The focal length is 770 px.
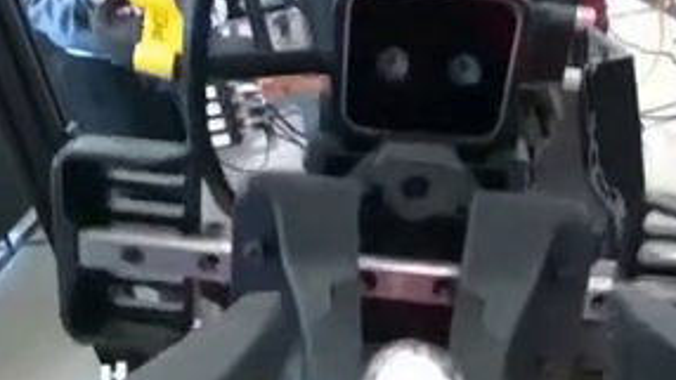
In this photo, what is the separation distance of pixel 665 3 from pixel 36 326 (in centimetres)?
404.4

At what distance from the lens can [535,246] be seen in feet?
0.556

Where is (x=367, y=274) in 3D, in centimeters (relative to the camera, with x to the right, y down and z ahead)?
(0.8, 2.1, 19.4)

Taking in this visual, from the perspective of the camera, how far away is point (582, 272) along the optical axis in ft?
0.572

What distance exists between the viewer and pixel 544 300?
175 mm

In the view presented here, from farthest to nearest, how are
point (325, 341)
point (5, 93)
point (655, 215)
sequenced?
point (5, 93), point (655, 215), point (325, 341)

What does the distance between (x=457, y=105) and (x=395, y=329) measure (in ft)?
0.201

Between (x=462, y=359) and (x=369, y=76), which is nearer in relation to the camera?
(x=462, y=359)

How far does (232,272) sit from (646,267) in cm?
10.6

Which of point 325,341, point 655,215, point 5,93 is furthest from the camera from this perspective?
point 5,93

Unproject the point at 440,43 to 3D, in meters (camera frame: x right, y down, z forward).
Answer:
(0.026, -0.036, 0.190)

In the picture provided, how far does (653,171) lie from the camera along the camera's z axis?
2913 mm

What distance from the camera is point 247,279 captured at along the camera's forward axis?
0.180m

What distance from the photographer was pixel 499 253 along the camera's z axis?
16.9 cm

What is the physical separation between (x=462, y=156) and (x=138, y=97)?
190.8 cm

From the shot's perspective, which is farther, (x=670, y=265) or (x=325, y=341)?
(x=670, y=265)

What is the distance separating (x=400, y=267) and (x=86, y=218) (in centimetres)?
8.2

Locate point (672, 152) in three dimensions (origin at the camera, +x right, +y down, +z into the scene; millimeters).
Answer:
(1353, -153, 3037)

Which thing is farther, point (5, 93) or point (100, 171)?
point (5, 93)

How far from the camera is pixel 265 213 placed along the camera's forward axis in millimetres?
177

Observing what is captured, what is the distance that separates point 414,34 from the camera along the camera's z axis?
0.189 m

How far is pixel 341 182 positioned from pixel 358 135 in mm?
31

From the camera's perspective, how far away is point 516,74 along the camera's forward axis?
194 millimetres
